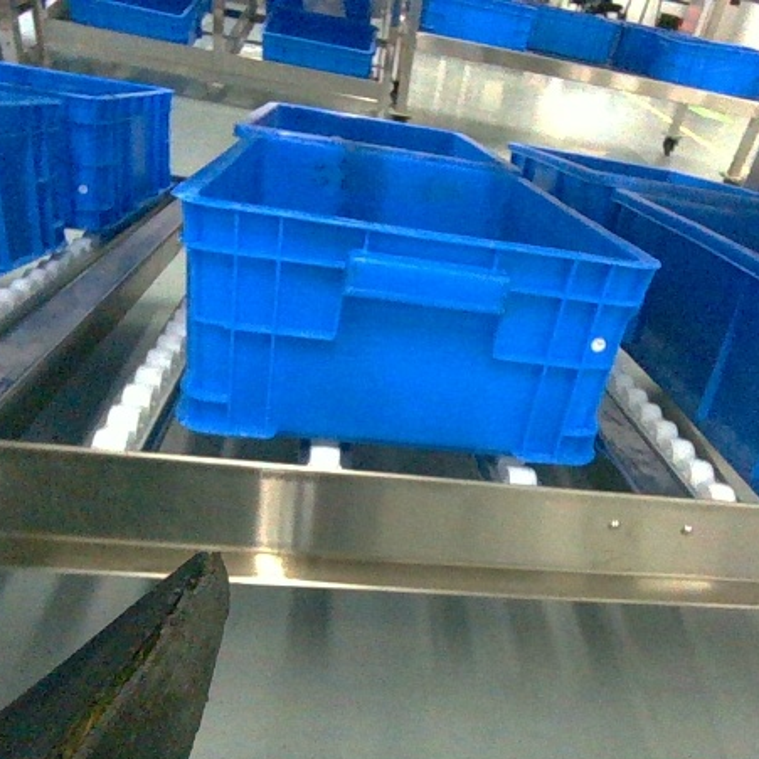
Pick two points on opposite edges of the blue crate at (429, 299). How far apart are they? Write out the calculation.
Real size: about 29.9 cm
Endpoints: (188, 279), (629, 317)
Size in the image = sqrt((629 - 188)^2 + (317 - 279)^2) = 443 px
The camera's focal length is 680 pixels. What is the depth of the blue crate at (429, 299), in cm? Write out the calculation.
Distance = focal length * real size / size in the image = 680 * 29.9 / 443 = 45.9 cm
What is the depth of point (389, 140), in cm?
112.1
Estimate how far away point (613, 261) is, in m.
0.45
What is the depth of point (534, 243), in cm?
72.4
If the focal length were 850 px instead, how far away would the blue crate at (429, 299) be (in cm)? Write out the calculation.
Distance = focal length * real size / size in the image = 850 * 29.9 / 443 = 57.4 cm
